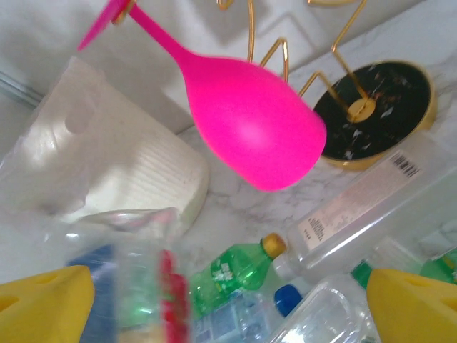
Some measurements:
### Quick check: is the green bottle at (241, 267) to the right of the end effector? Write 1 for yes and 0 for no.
1

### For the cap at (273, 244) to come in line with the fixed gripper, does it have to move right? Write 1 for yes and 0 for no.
0

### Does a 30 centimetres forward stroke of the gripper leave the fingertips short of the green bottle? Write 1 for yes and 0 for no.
0

